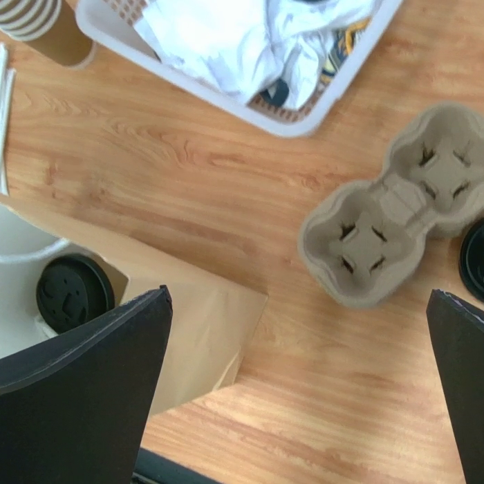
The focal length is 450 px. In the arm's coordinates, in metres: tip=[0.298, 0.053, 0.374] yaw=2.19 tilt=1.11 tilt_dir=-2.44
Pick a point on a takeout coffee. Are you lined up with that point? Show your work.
Takeout coffee: at (74, 292)
Going straight down, the gripper lands at: (361, 333)
Error right in the picture ≈ -0.270 m
Error up in the picture ≈ 0.039 m
Picture right, in the arm's axes = (cos(yaw), sin(yaw)) = (cos(2.19), sin(2.19)) = (-0.580, 0.814)
Picture up, in the arm's axes = (-sin(yaw), cos(yaw)) = (-0.814, -0.580)
Move = error right · picture right + error up · picture up = -0.270 · (-0.580, 0.814) + 0.039 · (-0.814, -0.580) = (0.125, -0.242) m
New position = tip + move = (0.298, 0.053) + (0.125, -0.242) = (0.423, -0.189) m
Distance to move = √(0.125² + (-0.242)²) = 0.272 m
Lined up (within 0.02 m)? 0.272 ≥ 0.02, so no
